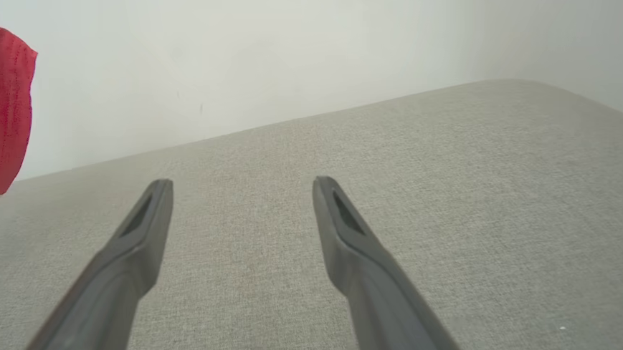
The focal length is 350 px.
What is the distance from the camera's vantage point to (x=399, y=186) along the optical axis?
315mm

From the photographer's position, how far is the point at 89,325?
0.193ft

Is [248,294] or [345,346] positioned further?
[248,294]

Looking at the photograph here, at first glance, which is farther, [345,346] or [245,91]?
[245,91]

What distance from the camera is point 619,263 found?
0.23m

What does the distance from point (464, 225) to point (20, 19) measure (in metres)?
0.73

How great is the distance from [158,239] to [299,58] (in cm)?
58.8

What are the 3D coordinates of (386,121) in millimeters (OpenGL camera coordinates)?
(89, 65, -439)

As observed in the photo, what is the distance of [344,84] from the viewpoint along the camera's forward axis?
66.4 cm

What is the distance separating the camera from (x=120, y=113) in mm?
630

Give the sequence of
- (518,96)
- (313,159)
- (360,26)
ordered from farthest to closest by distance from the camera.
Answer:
1. (360,26)
2. (518,96)
3. (313,159)

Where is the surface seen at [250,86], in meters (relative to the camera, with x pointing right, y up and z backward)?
(-0.112, 0.165, -0.640)

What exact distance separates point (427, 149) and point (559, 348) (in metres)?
0.20

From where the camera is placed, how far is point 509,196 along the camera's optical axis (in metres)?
0.29

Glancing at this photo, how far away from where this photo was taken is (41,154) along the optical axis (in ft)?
2.11

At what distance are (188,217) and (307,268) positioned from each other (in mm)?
129

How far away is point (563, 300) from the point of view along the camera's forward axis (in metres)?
0.22

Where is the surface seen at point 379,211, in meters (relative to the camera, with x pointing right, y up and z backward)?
(0.053, -0.029, -0.290)

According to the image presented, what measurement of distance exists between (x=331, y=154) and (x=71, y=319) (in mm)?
331

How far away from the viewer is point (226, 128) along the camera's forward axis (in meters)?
0.67

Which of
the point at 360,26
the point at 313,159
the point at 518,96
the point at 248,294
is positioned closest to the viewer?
the point at 248,294

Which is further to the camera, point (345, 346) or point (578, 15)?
point (578, 15)

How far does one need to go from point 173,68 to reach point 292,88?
0.22 meters
